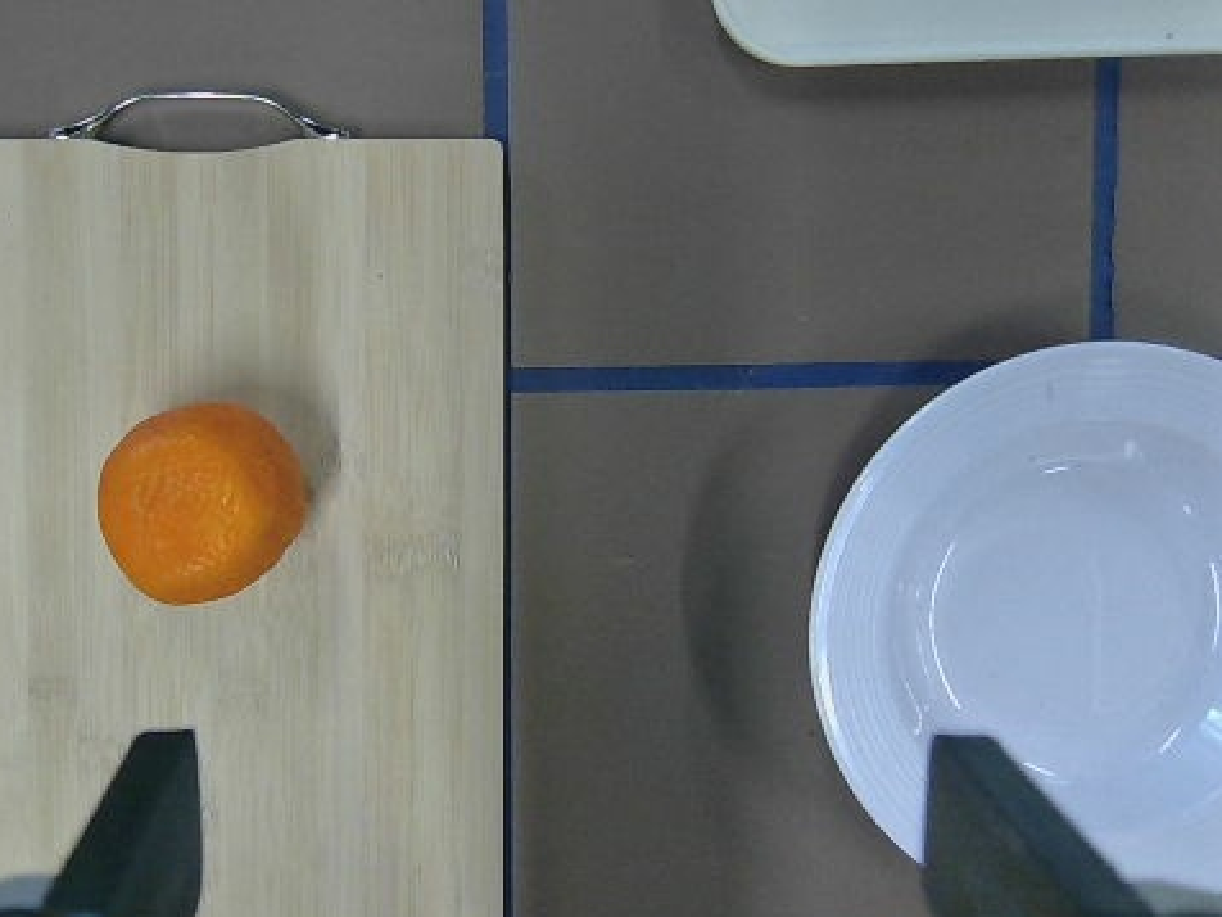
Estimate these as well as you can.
To fit around the orange at 204,491, the fingers should spread 7.4 centimeters.
Between the orange at 204,491 and the white round plate at 1030,574, the one lying at greater depth is the white round plate.
